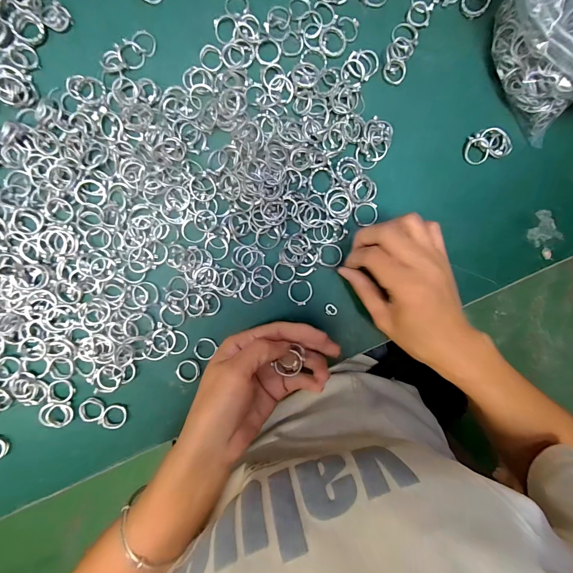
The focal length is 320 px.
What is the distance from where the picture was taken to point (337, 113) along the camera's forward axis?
0.277m

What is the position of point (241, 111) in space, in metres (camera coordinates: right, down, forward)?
(-0.038, -0.148, 0.270)

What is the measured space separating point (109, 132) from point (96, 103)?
0.025 metres

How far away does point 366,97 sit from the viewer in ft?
0.926

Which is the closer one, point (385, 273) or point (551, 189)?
point (385, 273)

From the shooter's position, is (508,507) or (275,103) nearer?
(508,507)

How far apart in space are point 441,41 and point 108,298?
369 mm

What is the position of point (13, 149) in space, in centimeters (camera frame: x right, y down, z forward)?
(-22.5, -11.4, 27.2)

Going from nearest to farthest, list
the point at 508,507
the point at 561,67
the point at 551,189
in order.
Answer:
1. the point at 508,507
2. the point at 561,67
3. the point at 551,189

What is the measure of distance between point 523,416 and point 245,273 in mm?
261

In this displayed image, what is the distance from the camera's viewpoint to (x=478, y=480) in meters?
0.198

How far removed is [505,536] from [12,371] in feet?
1.219

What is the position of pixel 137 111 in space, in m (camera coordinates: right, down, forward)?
(-0.125, -0.148, 0.271)

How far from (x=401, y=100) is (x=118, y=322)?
0.322 m

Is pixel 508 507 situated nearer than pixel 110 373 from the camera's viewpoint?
Yes

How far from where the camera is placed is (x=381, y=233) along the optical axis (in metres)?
0.236

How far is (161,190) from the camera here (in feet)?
0.915

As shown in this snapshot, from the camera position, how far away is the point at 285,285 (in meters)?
0.293

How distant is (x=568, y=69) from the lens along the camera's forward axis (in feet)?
0.808

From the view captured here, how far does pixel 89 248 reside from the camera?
0.931 ft

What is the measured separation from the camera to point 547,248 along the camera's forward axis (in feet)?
0.970

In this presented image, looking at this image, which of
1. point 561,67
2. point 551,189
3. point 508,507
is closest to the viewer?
point 508,507

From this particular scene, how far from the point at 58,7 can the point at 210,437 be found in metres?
0.364
